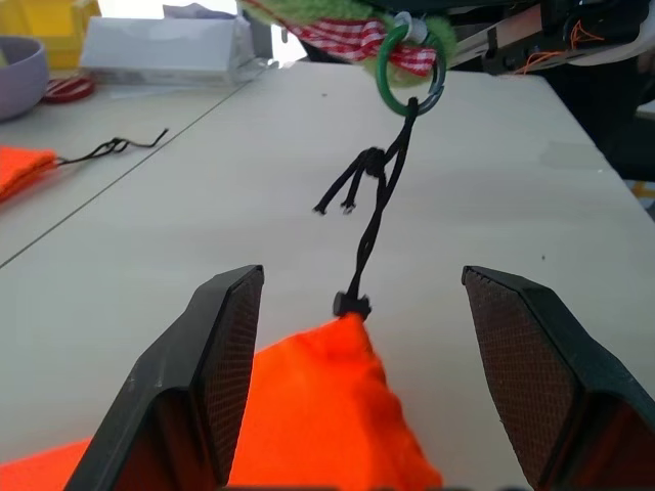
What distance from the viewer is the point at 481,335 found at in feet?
0.309

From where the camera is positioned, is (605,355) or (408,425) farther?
(408,425)

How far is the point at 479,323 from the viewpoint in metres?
0.095

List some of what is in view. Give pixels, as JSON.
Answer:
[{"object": "green ring", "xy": [409, 77]}]

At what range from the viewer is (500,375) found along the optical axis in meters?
0.081

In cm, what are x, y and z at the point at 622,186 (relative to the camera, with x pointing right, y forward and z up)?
(24.0, 31.9, 5.0)

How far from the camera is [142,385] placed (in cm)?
6.0

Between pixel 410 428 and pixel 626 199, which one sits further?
pixel 626 199

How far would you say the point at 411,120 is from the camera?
11.9 centimetres

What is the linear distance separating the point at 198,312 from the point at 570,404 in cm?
6.3

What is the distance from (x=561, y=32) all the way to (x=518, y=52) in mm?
13

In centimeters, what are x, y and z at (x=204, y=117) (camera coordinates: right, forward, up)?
(-12.7, 42.5, 13.9)

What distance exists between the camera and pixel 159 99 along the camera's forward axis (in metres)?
0.469

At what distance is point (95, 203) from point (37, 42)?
26.4 centimetres

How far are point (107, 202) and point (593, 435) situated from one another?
0.309 m

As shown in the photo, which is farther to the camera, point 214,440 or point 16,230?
point 16,230

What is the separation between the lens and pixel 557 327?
0.225ft

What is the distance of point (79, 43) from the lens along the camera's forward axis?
21.65 inches
